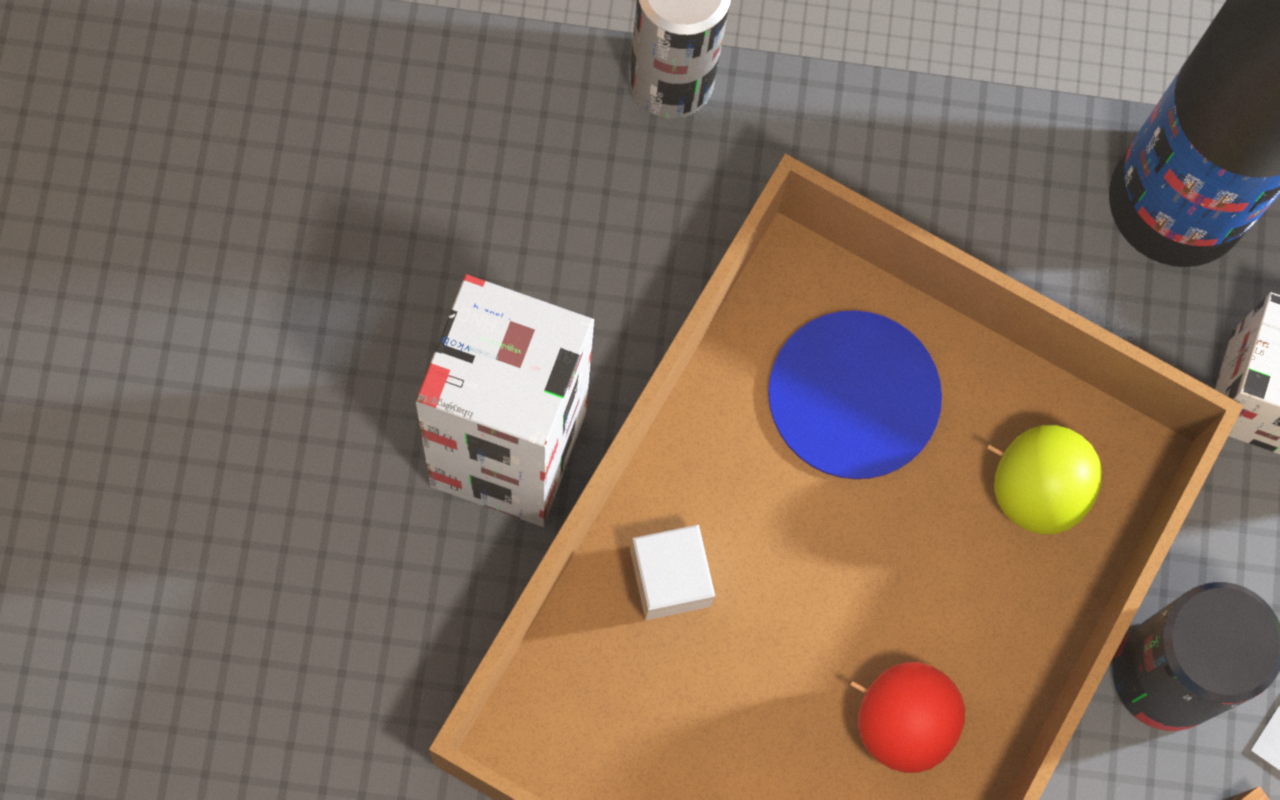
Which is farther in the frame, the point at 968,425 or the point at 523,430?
the point at 968,425

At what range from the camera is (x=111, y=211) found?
4.701 feet

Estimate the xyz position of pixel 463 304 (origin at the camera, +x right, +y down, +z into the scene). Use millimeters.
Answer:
(-91, -49, 1225)

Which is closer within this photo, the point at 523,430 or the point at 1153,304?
the point at 523,430

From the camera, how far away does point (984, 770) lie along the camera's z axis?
1.364 m

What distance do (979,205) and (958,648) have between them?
276mm

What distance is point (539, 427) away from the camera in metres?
1.209

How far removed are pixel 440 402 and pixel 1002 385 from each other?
15.19 inches

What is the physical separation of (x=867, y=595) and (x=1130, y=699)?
6.35 inches

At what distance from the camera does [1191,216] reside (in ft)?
4.515

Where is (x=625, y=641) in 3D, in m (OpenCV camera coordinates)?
(-0.008, 0.140, 1.375)

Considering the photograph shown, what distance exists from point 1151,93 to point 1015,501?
1070mm

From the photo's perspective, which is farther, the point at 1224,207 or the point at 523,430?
the point at 1224,207

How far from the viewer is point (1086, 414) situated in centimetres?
142.4

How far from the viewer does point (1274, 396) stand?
53.24 inches

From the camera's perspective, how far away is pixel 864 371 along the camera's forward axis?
4.660ft

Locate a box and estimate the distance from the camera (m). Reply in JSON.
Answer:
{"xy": [505, 399], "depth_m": 1.213}

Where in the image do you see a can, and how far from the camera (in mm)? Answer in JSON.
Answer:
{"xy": [1198, 657], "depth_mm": 1266}

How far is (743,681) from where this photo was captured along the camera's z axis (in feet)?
4.500
